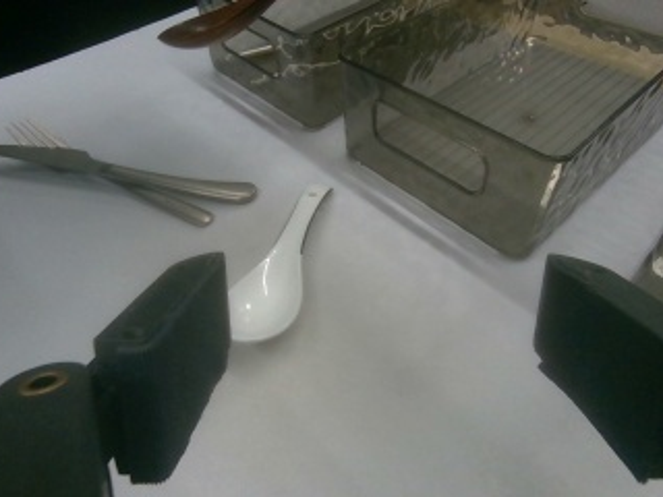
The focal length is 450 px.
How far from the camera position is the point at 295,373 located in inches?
8.92

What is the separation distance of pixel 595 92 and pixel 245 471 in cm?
37.9

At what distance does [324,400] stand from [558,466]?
0.106 m

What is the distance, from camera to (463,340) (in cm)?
23.1

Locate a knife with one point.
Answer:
(98, 166)

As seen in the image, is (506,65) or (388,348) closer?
(388,348)

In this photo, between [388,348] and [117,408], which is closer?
[117,408]

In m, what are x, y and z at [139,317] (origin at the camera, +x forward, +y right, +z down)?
(0.072, -0.030, 0.011)

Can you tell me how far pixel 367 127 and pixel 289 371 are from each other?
16.2 centimetres

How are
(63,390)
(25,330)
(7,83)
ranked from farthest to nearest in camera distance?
(7,83) → (25,330) → (63,390)

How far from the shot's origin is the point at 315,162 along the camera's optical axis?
1.088ft

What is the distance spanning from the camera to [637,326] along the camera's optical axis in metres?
0.072

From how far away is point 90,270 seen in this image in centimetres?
28.0

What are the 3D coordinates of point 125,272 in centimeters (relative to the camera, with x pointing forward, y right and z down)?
(27.8, -12.6, 1.5)

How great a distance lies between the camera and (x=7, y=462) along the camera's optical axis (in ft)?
0.160

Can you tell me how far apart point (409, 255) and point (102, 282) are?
18.5cm

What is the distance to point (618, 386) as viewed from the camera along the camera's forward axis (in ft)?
0.250

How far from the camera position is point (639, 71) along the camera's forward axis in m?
0.374
